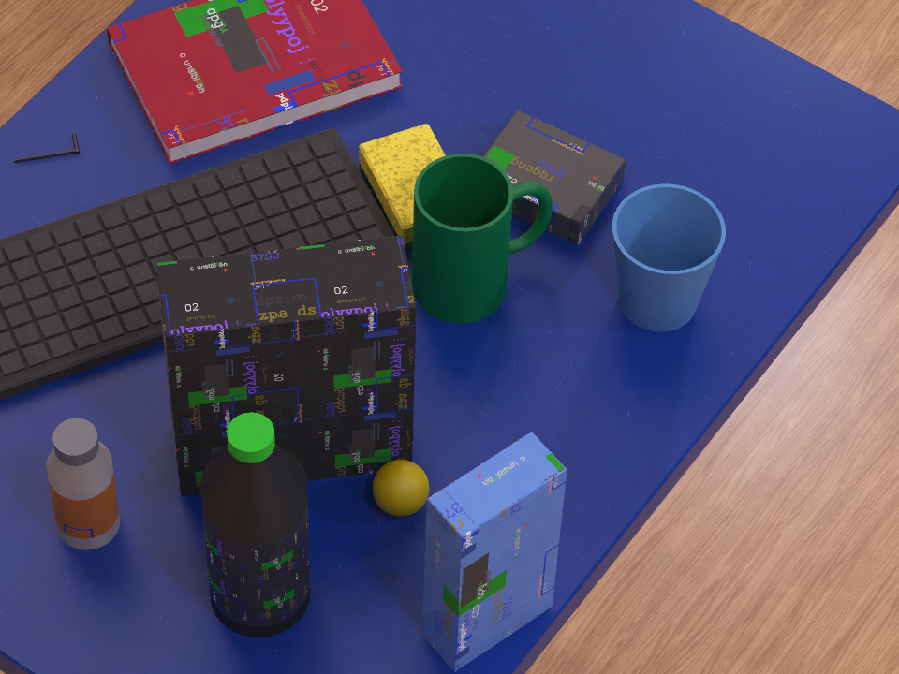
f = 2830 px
| distance from camera to the hex key located at 52,153 | 7 feet |
| depth to the box located at 558,169 | 7 feet |
| pixel 259,13/the bottle located at 82,486 closer to camera | the bottle located at 82,486 |
